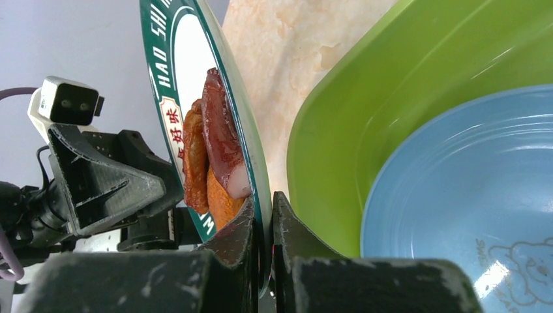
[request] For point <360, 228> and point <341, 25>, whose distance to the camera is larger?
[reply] point <341, 25>
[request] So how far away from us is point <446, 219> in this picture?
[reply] 20.3 cm
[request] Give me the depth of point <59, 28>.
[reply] 49.6 cm
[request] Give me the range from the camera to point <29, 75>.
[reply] 51.0 cm
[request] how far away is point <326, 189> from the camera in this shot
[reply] 23.4 cm
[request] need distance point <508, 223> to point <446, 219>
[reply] 3.7 cm
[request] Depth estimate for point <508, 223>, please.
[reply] 17.4 cm
